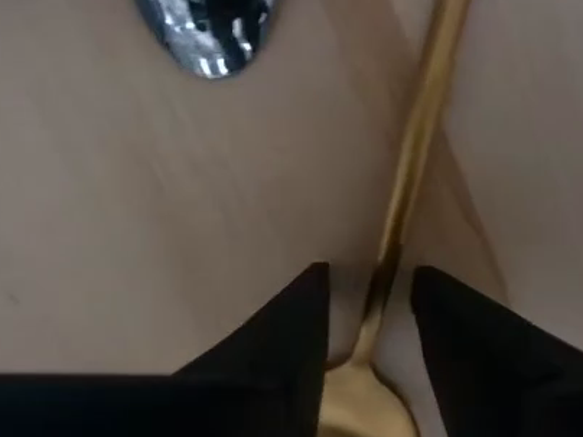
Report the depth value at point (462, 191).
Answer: approximately 90 mm
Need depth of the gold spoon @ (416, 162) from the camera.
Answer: approximately 90 mm
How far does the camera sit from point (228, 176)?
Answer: approximately 97 mm
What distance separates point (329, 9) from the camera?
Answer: approximately 86 mm
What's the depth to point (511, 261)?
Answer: approximately 92 mm
